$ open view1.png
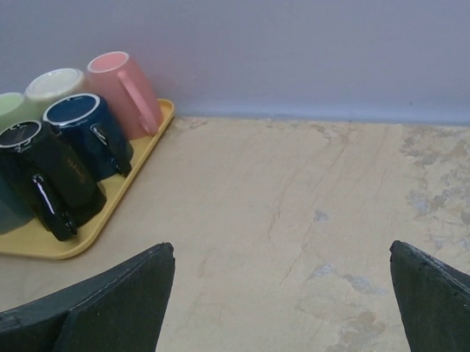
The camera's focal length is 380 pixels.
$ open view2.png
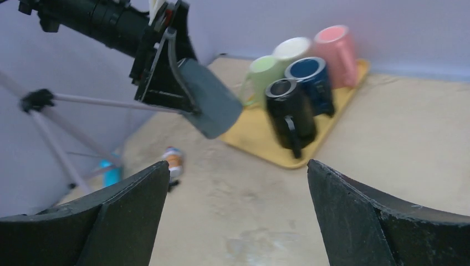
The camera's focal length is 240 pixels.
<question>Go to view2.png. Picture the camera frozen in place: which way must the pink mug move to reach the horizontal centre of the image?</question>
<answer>Left.</answer>
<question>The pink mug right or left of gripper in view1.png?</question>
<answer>Left.</answer>
